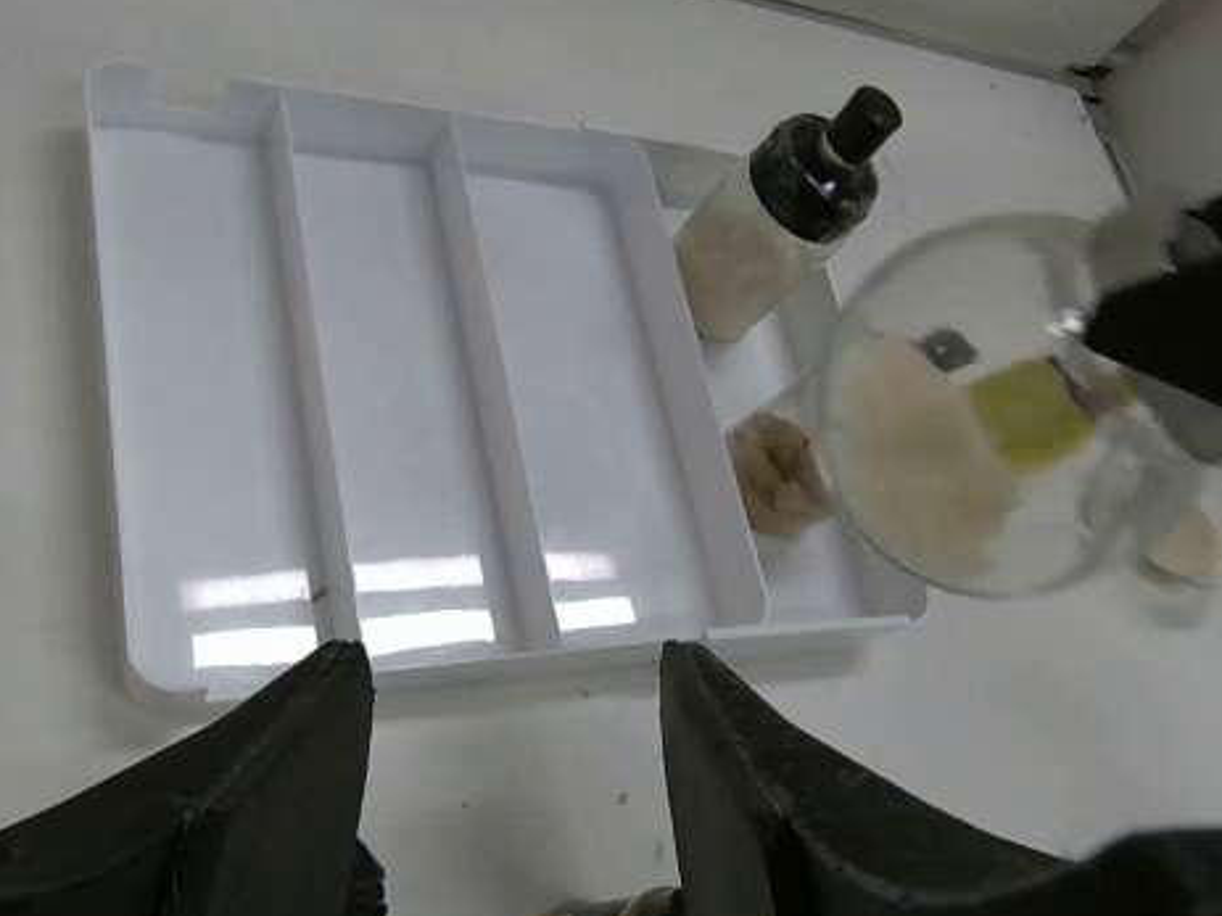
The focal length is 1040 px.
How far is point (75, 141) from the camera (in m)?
0.433
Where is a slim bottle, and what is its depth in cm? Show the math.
Location: (795, 196)
Edges: (688, 303), (890, 101)
Size in pixels = √((890 - 688)² + (303 - 101)²) = 286 px
True size ≈ 13.1 cm
Distance = focal length × true size / size in pixels = 1040 × 13.1 / 286 = 47.6 cm
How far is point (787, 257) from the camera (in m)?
0.484
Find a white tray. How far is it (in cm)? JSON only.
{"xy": [415, 407], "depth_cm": 45.5}
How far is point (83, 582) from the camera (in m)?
0.372
